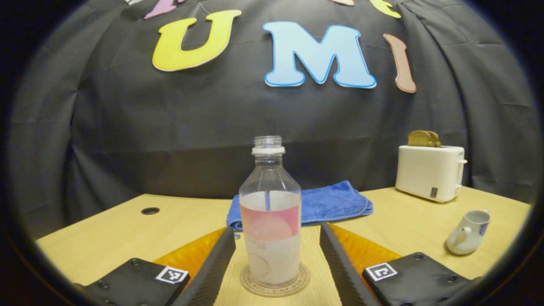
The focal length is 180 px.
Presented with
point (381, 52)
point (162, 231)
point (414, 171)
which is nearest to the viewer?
point (162, 231)

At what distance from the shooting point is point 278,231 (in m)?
0.155

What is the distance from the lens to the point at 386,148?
0.519 meters

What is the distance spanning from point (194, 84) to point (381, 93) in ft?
1.982

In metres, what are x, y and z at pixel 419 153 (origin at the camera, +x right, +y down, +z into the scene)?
(0.416, 0.004, 0.381)

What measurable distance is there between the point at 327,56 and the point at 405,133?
0.406 meters

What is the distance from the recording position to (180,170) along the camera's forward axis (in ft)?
1.617

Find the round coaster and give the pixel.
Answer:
[275,291]

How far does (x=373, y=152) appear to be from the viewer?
1.689 feet

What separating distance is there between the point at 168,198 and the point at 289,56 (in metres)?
0.651

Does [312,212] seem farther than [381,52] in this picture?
No

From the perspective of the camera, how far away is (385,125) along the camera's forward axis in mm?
509

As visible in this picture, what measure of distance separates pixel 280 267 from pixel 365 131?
1.634 ft

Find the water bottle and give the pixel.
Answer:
(270,215)

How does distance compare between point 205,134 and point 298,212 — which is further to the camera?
point 205,134

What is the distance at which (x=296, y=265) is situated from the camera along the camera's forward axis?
17.8 cm

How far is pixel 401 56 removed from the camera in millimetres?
482

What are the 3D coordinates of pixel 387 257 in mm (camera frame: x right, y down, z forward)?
(70, 72, 73)

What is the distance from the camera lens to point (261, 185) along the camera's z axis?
0.159m
